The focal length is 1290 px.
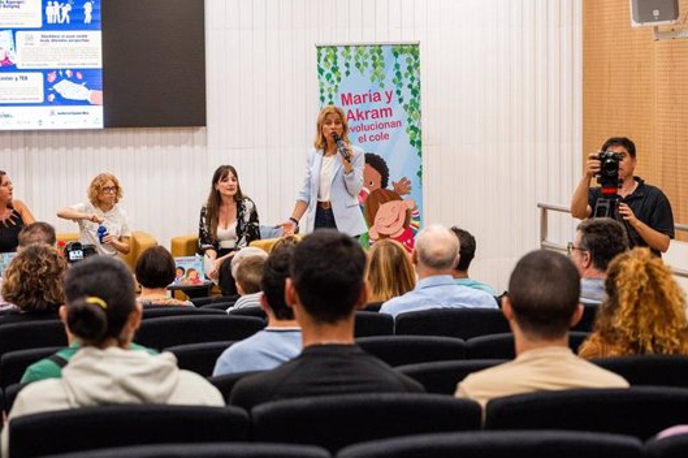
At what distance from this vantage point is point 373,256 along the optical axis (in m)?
6.41

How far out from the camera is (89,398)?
10.2 ft

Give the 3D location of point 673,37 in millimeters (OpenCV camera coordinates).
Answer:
(2516, -1468, 9909)

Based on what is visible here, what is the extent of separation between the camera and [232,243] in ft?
31.7

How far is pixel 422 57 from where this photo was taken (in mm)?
11459

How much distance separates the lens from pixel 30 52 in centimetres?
1053

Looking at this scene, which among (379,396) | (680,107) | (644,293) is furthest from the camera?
(680,107)

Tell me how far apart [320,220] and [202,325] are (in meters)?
5.15

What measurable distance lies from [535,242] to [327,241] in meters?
8.78

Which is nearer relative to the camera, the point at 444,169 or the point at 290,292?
the point at 290,292

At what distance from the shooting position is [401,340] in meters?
4.26

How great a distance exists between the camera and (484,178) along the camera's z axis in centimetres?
1175

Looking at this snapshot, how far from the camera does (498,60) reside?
458 inches

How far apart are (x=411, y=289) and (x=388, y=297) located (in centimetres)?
15

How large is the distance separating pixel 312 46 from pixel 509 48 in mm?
1825

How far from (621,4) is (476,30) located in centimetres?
129

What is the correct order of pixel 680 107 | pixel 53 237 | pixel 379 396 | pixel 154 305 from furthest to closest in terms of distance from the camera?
pixel 680 107 > pixel 53 237 > pixel 154 305 > pixel 379 396

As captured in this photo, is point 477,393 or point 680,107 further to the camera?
point 680,107

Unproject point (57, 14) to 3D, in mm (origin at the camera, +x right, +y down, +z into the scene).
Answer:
(-2362, -1766, 10553)

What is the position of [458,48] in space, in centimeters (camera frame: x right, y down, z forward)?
(102, -161, 1154)

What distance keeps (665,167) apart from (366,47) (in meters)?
2.70

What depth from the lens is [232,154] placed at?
436 inches

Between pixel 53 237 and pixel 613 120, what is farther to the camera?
pixel 613 120
